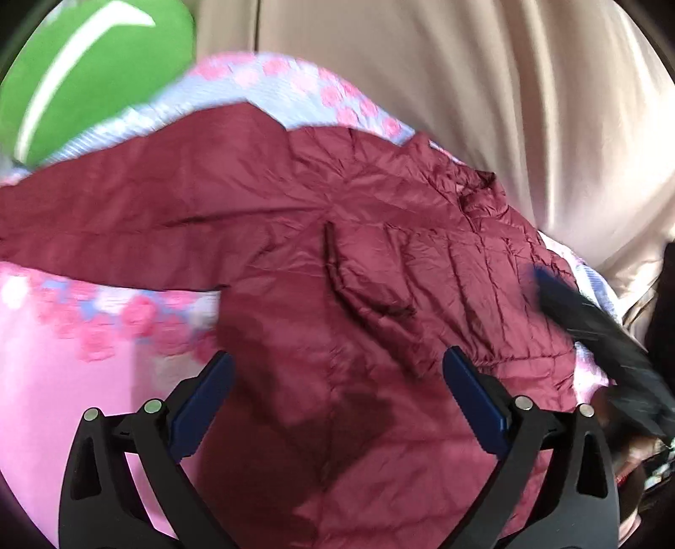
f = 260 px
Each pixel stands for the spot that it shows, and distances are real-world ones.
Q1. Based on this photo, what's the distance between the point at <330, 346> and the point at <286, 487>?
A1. 4.4 inches

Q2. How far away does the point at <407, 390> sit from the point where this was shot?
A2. 7.2 inches

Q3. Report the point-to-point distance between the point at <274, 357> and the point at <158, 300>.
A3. 4.2 inches

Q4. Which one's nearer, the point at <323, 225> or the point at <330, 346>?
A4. The point at <330, 346>

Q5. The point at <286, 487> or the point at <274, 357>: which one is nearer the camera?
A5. The point at <286, 487>

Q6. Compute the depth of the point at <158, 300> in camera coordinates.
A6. 6.8 inches

